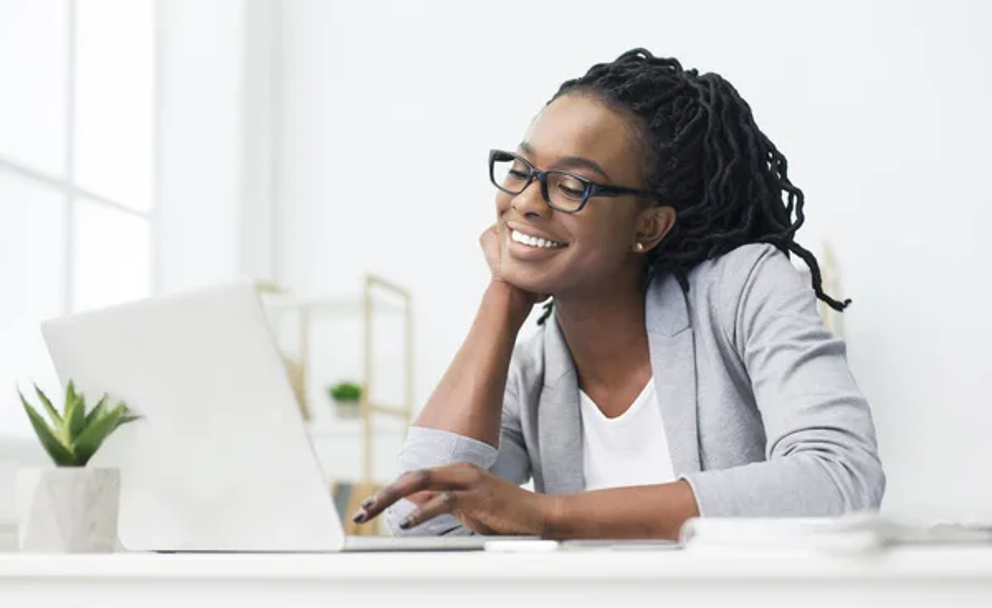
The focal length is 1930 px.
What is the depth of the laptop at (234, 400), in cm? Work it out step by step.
Edge pixels: (43, 324), (476, 541)
Physical size ≈ 39.3 cm
Size in pixels = √((476 − 43)² + (541 − 324)²) = 484 px
Depth = focal length × physical size ÷ size in pixels = 1930 × 39.3 ÷ 484 = 156.7 cm
